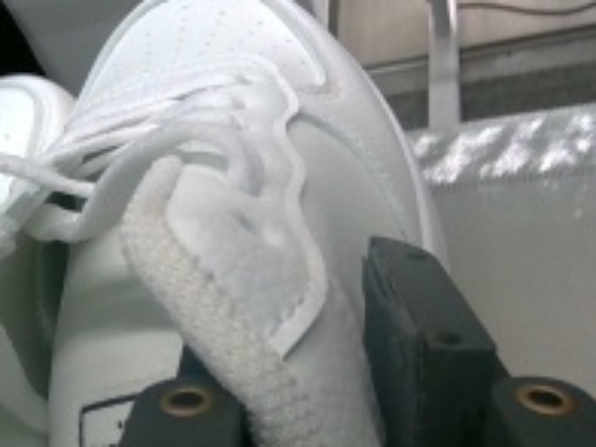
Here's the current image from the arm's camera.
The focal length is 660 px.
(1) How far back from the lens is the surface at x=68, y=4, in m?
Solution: 1.604 m
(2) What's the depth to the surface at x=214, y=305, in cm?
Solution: 7.8 cm
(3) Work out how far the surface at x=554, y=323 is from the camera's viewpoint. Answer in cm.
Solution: 18.6 cm
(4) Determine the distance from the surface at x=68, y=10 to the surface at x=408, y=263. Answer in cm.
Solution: 171.1 cm
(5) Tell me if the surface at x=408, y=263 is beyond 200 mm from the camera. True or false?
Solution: false
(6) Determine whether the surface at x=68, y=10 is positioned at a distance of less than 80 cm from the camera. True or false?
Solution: false
